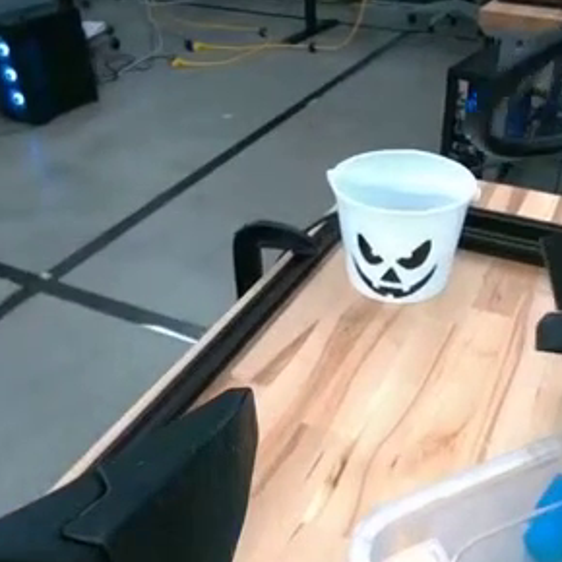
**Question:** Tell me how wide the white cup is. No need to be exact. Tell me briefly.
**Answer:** About 123 millimeters across.

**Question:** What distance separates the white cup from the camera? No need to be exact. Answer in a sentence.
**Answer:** The white cup sits about 684 millimeters away.

